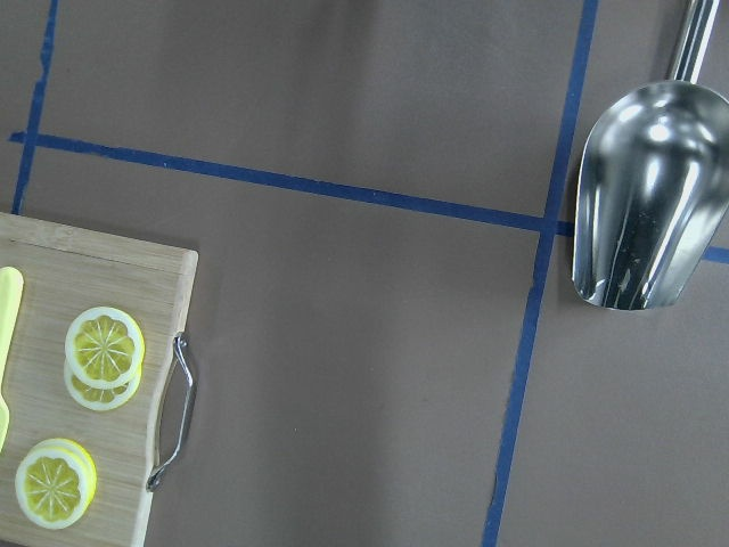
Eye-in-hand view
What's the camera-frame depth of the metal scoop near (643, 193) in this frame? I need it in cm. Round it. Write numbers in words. thirty-four centimetres
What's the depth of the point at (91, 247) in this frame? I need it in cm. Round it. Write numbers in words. thirty-nine centimetres
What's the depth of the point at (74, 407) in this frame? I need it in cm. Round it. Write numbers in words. thirty-nine centimetres
